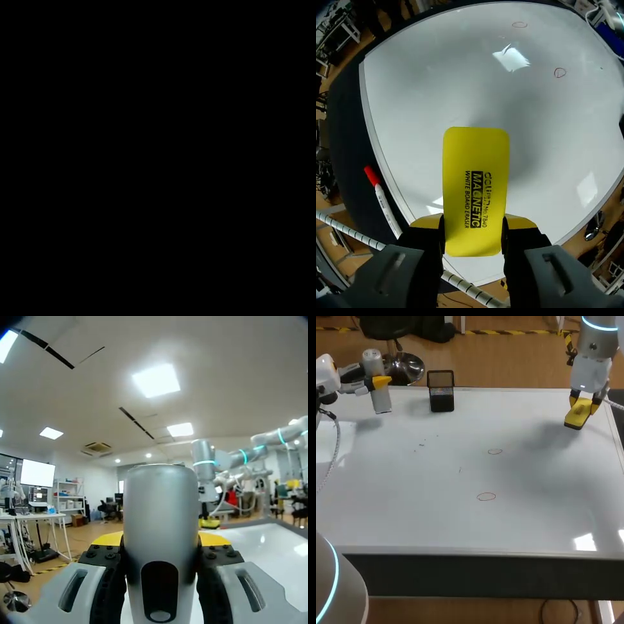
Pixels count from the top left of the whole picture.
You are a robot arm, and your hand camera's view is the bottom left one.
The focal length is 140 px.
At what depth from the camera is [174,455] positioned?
5.245m

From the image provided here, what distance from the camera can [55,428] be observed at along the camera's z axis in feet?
8.795

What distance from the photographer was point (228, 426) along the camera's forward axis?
306.7 cm

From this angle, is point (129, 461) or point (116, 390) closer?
point (116, 390)

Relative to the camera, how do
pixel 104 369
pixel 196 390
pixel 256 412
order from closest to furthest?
1. pixel 104 369
2. pixel 196 390
3. pixel 256 412

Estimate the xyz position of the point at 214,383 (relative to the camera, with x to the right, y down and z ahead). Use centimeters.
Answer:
(96.7, -144.6, 175.3)

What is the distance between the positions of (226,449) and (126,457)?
3.831 m

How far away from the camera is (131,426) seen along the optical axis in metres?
3.143

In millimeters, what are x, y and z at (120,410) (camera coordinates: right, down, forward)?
(-678, -1196, 2507)

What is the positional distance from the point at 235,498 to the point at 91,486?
209.70 inches

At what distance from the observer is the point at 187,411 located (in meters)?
2.618

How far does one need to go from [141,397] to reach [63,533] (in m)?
3.671

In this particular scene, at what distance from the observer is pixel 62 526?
333.2 centimetres

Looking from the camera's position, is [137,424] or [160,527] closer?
[160,527]

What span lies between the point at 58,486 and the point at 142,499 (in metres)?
4.547

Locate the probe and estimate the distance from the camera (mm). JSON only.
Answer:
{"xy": [160, 534], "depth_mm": 69}

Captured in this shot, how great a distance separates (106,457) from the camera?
5096 mm

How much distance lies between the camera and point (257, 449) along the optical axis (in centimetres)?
62.6
